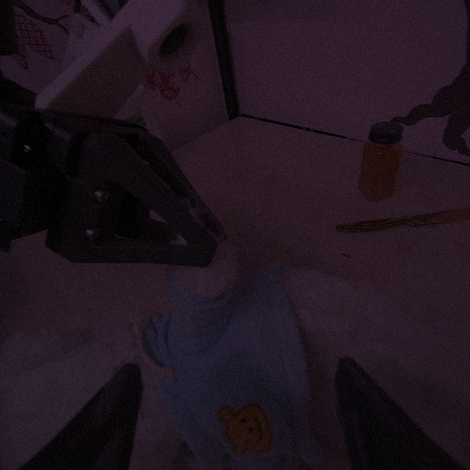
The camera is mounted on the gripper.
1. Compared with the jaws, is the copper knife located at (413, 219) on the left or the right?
right
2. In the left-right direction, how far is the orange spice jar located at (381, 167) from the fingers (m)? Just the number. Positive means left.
-0.217
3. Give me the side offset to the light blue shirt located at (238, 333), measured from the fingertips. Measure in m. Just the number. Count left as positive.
-0.003
